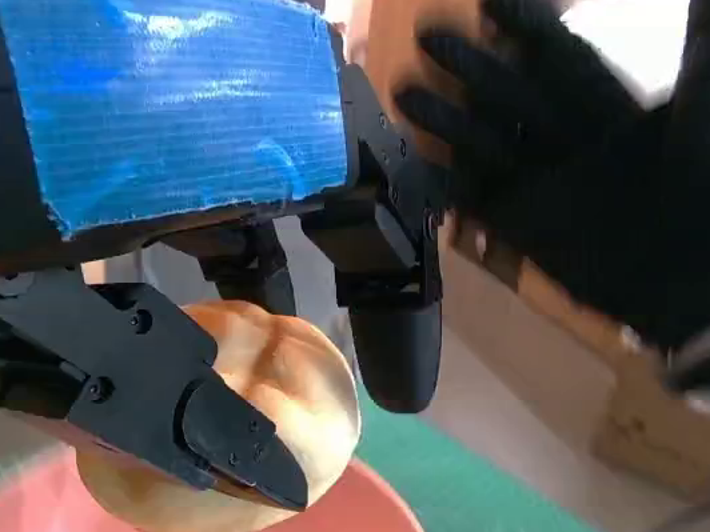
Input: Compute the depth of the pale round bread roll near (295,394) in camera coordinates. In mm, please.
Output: ~122 mm
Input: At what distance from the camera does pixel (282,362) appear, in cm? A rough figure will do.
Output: ~13 cm
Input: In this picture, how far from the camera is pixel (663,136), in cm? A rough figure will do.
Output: ~17 cm
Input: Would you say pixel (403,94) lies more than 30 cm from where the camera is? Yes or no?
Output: no
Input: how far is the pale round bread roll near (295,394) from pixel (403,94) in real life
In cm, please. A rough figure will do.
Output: ~13 cm
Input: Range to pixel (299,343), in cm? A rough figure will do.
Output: ~13 cm
